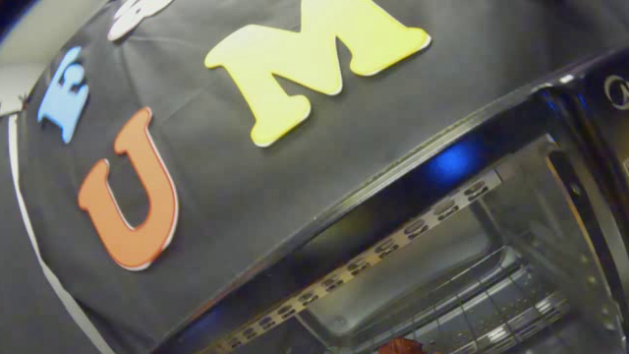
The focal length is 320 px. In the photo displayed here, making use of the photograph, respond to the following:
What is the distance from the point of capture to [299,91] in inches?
20.91

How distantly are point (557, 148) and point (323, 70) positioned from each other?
1.615ft

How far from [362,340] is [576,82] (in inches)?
12.61

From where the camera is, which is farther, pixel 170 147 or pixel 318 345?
pixel 170 147

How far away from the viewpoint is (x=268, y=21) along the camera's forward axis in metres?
0.565

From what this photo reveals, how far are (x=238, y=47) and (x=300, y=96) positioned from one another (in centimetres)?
20.4

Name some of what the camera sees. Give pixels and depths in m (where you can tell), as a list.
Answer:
- wire rack (503,317)
- toaster oven (464,248): 0.276 m

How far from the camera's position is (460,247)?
0.278m

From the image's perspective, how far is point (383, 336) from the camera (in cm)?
27.2

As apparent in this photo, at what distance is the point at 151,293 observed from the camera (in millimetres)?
576

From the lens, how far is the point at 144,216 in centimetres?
58.9

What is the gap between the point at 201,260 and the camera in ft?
1.805

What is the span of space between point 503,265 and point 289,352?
0.229 metres

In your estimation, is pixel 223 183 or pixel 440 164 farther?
pixel 223 183

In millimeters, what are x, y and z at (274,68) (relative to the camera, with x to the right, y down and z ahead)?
(-86, -227, 547)

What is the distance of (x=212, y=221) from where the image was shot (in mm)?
549

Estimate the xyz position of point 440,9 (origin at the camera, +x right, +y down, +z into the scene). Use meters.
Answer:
(0.195, -0.377, 0.483)

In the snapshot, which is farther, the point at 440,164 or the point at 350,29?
the point at 350,29
